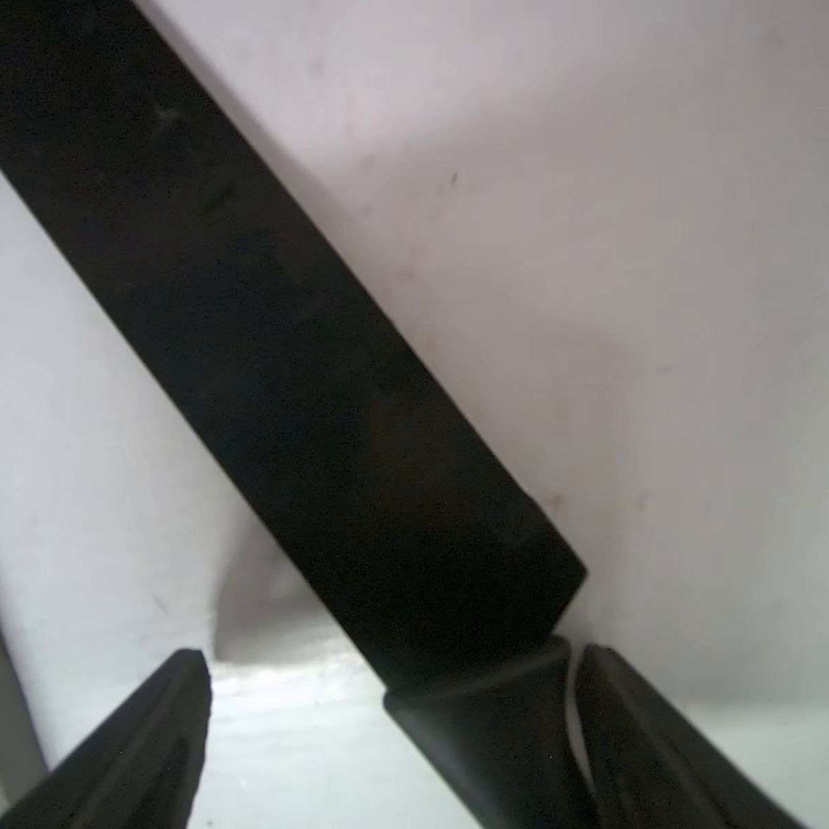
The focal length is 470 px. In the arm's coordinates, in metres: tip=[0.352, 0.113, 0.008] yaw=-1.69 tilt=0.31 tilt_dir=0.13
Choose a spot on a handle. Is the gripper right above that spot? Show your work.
Handle: at (489, 723)
Going straight down, the gripper lands at: (389, 678)
Gap right in the picture ≈ 0.019 m
Gap up in the picture ≈ -0.001 m
Picture right, in the arm's axes = (cos(yaw), sin(yaw)) = (cos(-1.69), sin(-1.69)) = (-0.119, -0.993)
Picture up, in the arm's axes = (-sin(yaw), cos(yaw)) = (0.993, -0.119)
Move = gap right × picture right + gap up × picture up = 0.019 × (-0.119, -0.993) + (-0.001) × (0.993, -0.119) = (-0.003, -0.019) m
Target = tip + move = (0.352, 0.113) + (-0.003, -0.019) = (0.349, 0.094) m
Distance to move = √((-0.003)² + (-0.019)²) = 0.019 m
Lined up (within 0.02 m)? 0.019 < 0.02, so yes
